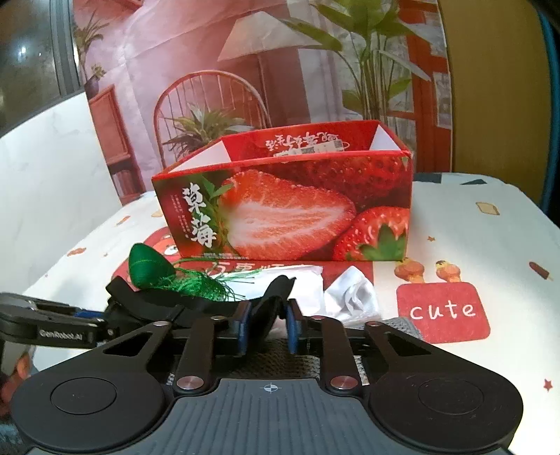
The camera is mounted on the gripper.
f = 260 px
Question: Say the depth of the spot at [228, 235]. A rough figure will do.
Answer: roughly 12 inches

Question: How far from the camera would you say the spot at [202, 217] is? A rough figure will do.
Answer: roughly 12 inches

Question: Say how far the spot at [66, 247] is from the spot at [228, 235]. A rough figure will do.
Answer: roughly 46 inches

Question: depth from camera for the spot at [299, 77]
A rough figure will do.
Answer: roughly 22 inches

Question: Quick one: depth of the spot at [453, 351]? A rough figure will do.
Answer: roughly 6 inches

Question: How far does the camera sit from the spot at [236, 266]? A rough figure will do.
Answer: roughly 13 inches

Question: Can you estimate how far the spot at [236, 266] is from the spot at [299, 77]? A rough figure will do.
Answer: roughly 21 inches

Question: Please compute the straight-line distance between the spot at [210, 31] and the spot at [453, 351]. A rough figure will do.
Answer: roughly 33 inches

